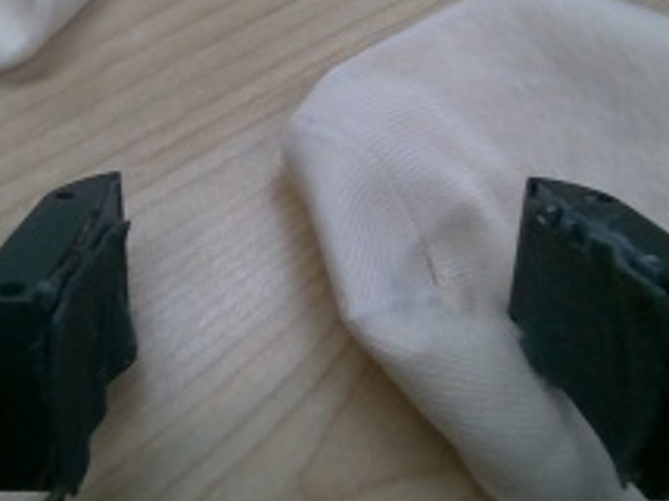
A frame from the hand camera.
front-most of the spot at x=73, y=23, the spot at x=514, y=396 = the spot at x=514, y=396
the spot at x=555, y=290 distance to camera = 8.8 cm
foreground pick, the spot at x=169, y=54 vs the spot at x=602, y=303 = the spot at x=602, y=303
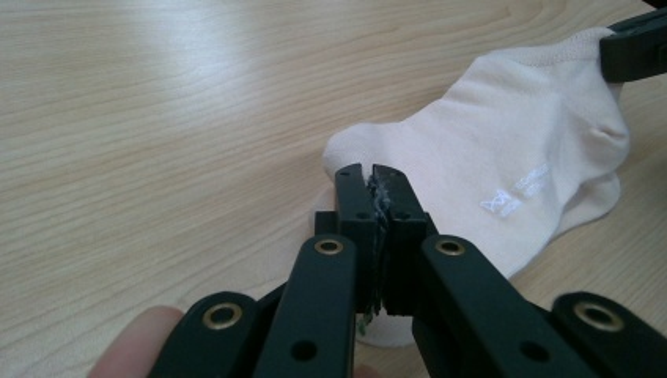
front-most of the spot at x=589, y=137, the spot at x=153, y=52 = the spot at x=589, y=137
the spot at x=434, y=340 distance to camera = 7.1 cm
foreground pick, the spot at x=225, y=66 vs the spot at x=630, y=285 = the spot at x=630, y=285
